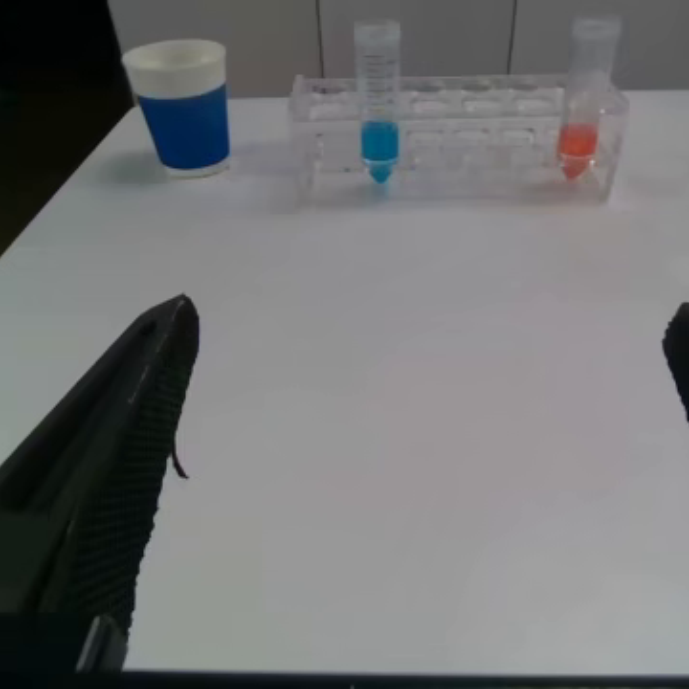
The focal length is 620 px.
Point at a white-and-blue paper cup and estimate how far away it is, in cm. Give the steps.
Pixel: (175, 67)
Edges: (173, 40), (179, 174)
Apparent size = sqrt((179 - 173)**2 + (174 - 40)**2) = 134 px
Physical size ~ 10.7 cm
Distance from the camera = focal length * physical size / apparent size = 620 * 10.7 / 134 = 49.5 cm
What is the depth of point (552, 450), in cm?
28.7
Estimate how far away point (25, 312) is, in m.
0.377
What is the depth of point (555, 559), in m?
0.246
